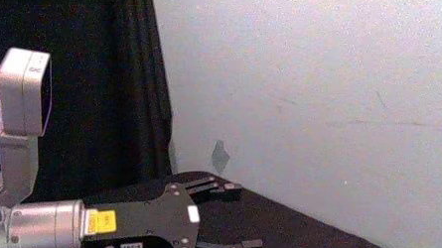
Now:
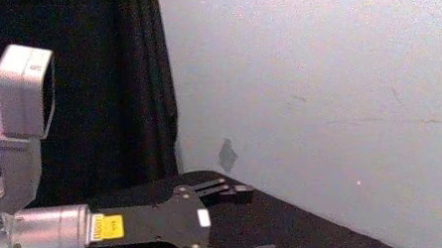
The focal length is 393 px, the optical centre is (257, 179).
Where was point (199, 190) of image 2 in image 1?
[189, 188]
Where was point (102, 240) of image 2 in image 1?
[96, 234]
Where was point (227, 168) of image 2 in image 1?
[220, 168]
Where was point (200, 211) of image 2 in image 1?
[190, 208]
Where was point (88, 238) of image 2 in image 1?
[83, 232]
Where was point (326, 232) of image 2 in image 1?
[314, 231]
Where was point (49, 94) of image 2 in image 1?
[47, 95]
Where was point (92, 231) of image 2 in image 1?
[86, 225]
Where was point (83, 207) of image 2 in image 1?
[78, 203]
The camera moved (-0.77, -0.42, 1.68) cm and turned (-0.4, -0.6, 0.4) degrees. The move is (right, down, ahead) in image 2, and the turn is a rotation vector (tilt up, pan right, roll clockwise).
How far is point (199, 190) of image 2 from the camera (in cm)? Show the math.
Match in image 1: (189, 188)
Lens distortion: small
Corrected for the turn = (189, 188) rotated by (0.4, 0.6, -0.4) degrees = (193, 186)
Parallax in x = 193 − 199 = -6 px, too small to triangulate
Depth by eye ≈ 37.0 cm
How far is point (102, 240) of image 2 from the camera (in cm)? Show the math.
Match in image 1: (96, 234)
Lens distortion: small
Corrected for the turn = (96, 234) rotated by (0.4, 0.6, -0.4) degrees = (101, 232)
Parallax in y = 232 − 240 = -8 px, too small to triangulate
Depth by eye ≈ 30.5 cm
